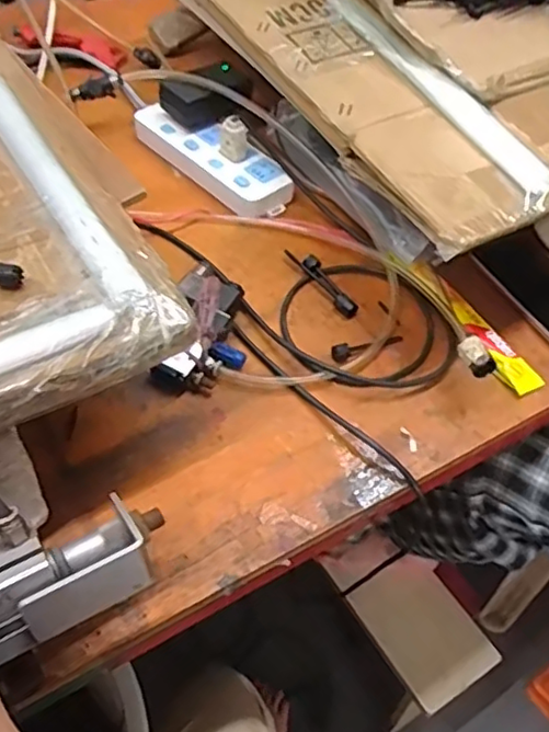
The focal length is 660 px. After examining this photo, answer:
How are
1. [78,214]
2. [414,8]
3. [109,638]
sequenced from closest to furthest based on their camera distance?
[109,638], [78,214], [414,8]

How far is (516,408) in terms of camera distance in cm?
57.8

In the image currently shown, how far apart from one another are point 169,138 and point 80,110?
0.11 meters

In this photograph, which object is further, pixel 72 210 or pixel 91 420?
pixel 91 420

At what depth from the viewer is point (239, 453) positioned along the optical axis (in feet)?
1.74

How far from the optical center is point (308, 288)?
65.3cm

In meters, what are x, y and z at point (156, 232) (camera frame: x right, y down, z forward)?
(-0.123, -0.137, 0.687)

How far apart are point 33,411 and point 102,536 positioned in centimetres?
8.9

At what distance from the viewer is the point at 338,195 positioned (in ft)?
2.36

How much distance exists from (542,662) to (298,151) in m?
0.93

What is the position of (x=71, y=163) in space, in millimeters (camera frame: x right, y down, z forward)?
(-162, -161, 532)

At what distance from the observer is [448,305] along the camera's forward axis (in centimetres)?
63.7

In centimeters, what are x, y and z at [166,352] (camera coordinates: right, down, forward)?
(-7.2, -0.9, 43.5)

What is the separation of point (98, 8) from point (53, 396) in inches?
31.39

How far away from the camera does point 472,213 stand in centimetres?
54.7

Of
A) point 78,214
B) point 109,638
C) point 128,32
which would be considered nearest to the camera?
point 109,638

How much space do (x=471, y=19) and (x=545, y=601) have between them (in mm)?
911

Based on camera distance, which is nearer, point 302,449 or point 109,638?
point 109,638

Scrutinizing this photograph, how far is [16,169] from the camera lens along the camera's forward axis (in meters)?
0.52

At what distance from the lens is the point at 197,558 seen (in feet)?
1.55

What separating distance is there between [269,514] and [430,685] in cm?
60.3

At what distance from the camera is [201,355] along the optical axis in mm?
562
